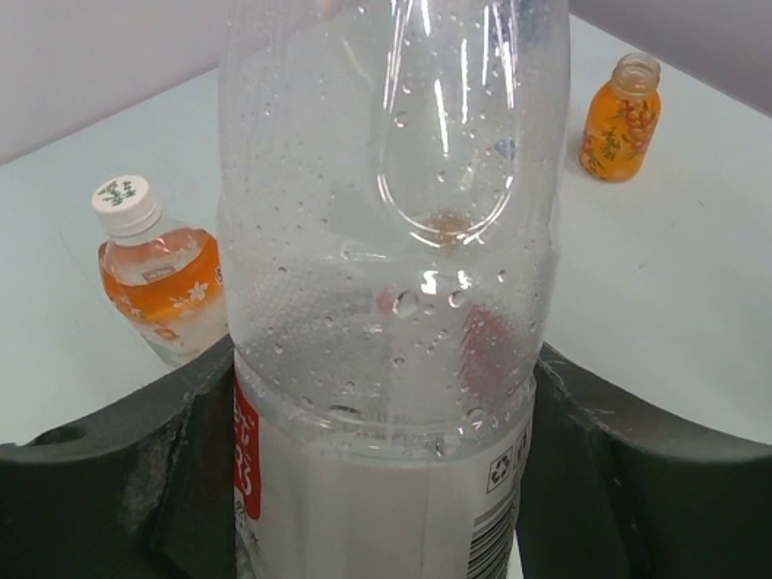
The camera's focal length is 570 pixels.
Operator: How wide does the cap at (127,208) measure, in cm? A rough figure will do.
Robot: 3 centimetres
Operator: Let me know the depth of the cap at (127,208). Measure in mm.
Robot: 282 millimetres
